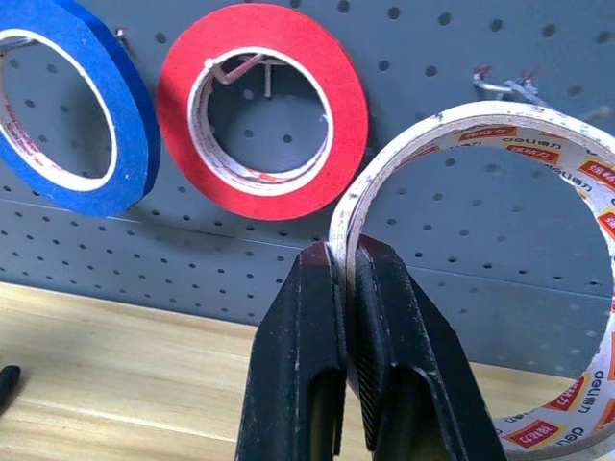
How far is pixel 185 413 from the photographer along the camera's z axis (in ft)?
0.95

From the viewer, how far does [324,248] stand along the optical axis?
8.2cm

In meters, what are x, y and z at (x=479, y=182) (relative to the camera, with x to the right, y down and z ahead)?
(0.116, -0.029, 0.246)

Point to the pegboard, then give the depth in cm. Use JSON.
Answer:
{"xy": [577, 59], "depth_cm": 19.7}

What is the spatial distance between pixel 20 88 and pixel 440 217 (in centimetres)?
29.8

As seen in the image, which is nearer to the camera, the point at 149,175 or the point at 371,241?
the point at 371,241

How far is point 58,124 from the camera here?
0.862 ft

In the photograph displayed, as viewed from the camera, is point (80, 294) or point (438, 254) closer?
point (438, 254)

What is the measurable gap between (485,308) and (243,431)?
0.31m

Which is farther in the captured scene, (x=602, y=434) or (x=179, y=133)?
(x=179, y=133)

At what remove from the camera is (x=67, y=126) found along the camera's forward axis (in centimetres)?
26.3

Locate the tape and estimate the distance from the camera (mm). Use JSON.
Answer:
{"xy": [480, 279], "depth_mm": 297}

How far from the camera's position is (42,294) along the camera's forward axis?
0.36m

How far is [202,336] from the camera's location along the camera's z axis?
33.8 centimetres

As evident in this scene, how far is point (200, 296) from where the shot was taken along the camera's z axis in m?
0.37

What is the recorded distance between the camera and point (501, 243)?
27.4cm

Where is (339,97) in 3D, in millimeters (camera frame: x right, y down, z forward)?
(19, -68, 196)

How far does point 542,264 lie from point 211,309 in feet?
0.96

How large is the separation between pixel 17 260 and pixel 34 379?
0.433 feet
